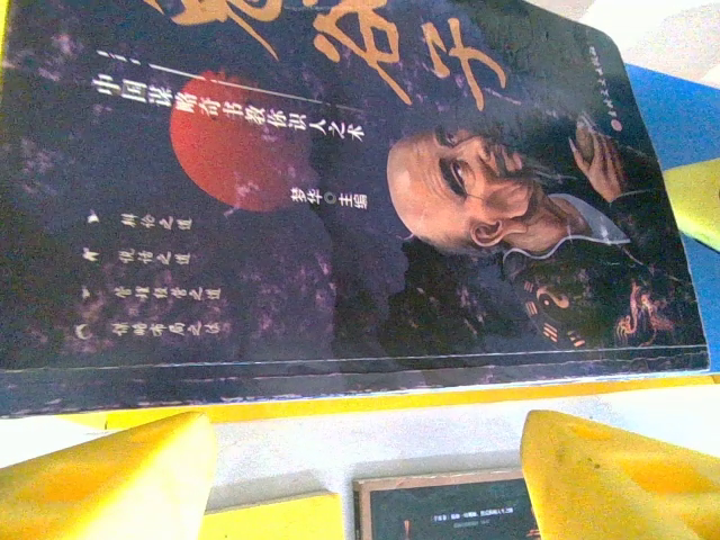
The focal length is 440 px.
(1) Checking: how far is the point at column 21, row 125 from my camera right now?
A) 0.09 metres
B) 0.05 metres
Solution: A)
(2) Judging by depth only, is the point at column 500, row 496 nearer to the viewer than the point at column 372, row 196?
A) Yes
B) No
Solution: B)
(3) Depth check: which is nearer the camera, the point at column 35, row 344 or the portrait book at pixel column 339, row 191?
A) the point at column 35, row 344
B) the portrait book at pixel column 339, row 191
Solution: A)
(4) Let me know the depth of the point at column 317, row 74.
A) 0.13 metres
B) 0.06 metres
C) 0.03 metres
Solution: A)
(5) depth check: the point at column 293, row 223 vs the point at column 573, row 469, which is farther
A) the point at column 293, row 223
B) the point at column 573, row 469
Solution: A)
